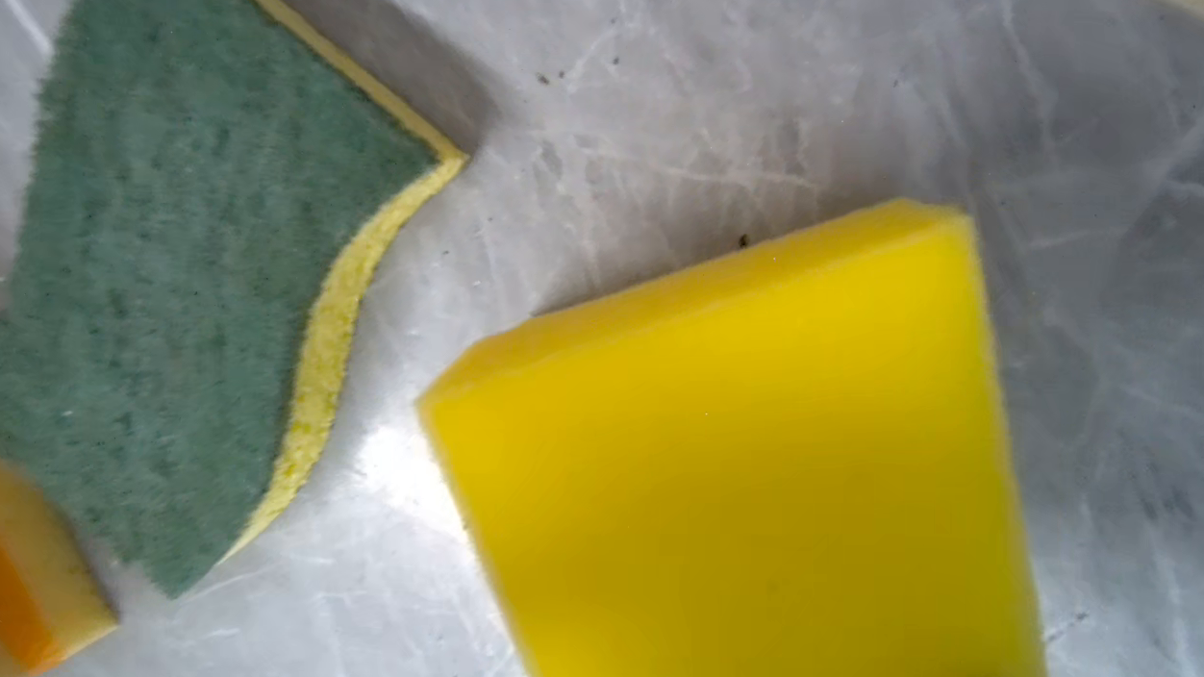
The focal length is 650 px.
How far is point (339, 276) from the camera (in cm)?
13.6
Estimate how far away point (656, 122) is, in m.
0.137
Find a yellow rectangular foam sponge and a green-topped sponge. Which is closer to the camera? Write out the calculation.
Yellow rectangular foam sponge: at (726, 462), depth ~ 8.7 cm
Green-topped sponge: at (232, 169), depth ~ 12.5 cm
Comparison: 8.7 < 12.5
Closer: yellow rectangular foam sponge
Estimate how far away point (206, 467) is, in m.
0.136
